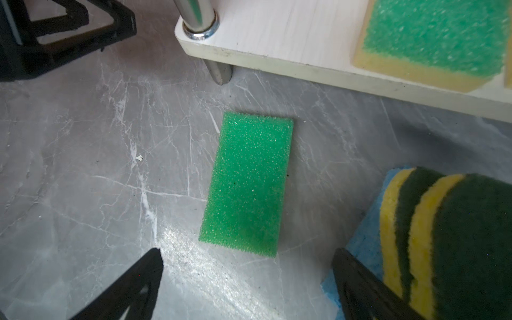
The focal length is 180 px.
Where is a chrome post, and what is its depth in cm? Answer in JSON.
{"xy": [198, 16], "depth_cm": 13.1}
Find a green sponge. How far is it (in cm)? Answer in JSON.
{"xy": [248, 182], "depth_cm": 16.1}
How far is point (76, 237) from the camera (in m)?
0.190
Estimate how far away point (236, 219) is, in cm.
15.6
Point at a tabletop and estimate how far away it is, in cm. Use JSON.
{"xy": [83, 180], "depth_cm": 20.3}
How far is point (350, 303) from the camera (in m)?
0.082
